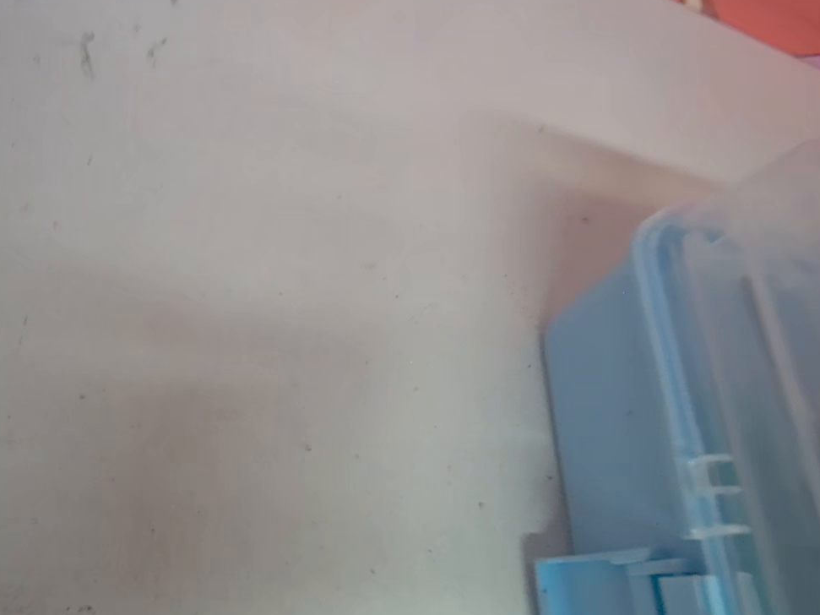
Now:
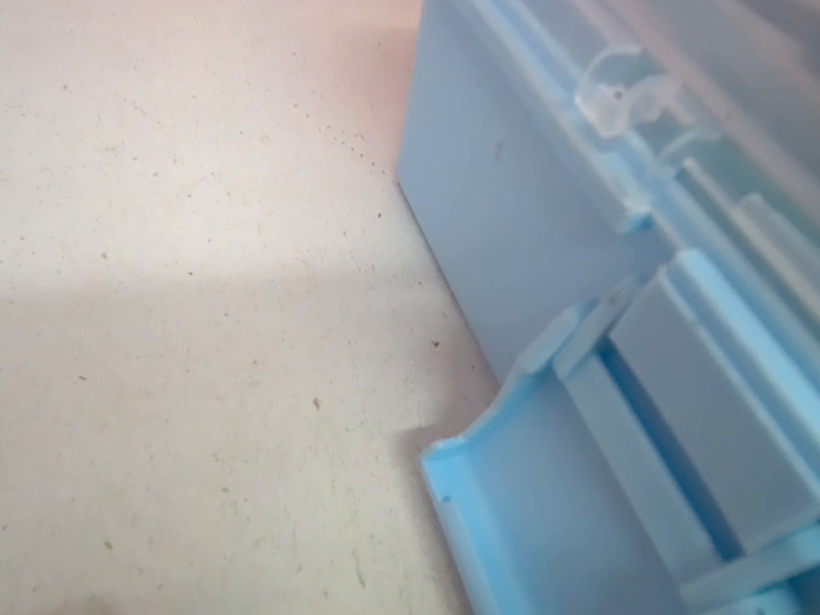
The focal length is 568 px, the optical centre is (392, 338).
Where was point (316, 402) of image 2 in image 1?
[479, 504]
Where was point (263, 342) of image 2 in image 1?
[454, 453]
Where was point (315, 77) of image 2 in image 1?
[500, 221]
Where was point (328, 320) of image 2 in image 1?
[491, 445]
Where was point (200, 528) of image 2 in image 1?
[415, 572]
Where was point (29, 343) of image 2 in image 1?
[326, 422]
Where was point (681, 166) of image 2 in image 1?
[745, 533]
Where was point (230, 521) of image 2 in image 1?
[430, 571]
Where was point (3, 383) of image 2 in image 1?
[313, 449]
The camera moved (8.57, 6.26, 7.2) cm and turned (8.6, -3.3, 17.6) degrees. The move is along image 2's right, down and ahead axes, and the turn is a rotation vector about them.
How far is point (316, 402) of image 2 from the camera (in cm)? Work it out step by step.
Same point in image 1: (479, 504)
Lens distortion: small, but non-square pixels can throw off triangulation
Depth ≈ 13.5 cm
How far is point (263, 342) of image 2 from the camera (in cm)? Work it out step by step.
Same point in image 1: (454, 453)
Lens distortion: small
With the camera's turn undone = (454, 453) rotated by (-8.6, 3.3, -17.6) degrees = (537, 514)
Shift in x = 537 - 263 = 274 px
Pixels from centre = 537 - 392 = 145 px
Depth = (focal length × move right - pixels from centre × move ahead) / shift = (568 × 8.57 - 145 × 7.2) / 274 = (4867.76 - 1044) / 274 = 3823.76 / 274 = 14.0 cm
